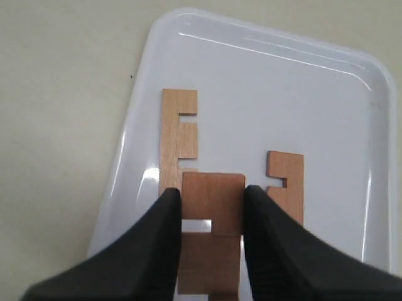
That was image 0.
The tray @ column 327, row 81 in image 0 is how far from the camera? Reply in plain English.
259 millimetres from the camera.
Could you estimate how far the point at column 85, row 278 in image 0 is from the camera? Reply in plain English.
59 millimetres or so.
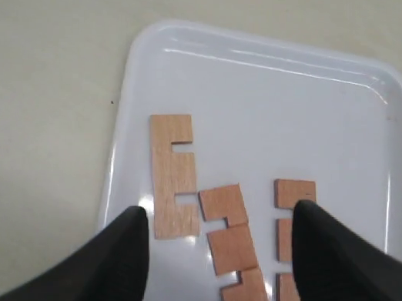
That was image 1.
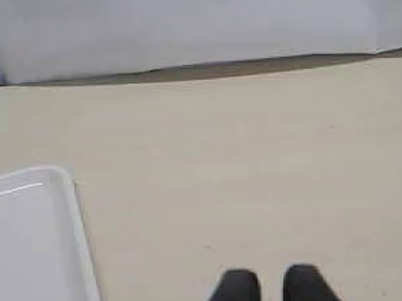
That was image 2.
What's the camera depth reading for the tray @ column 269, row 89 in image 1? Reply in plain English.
Somewhere near 267 millimetres.
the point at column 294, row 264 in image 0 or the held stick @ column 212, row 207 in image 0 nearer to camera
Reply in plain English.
The closer one is the point at column 294, row 264 in image 0.
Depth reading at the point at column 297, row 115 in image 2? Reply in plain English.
The depth is 611 millimetres.
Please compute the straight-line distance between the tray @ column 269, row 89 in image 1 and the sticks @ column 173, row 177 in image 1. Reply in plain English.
About 94 millimetres.
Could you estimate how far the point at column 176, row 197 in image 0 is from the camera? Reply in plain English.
It's 106 millimetres away.
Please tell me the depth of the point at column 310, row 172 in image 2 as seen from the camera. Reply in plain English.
Roughly 523 millimetres from the viewpoint.
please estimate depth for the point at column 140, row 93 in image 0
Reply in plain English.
About 228 millimetres from the camera.
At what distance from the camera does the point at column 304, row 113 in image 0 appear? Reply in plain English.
247 millimetres from the camera.
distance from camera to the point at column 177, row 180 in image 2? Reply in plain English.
It's roughly 544 millimetres from the lens.
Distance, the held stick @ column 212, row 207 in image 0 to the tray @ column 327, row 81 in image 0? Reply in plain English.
Just about 182 millimetres.
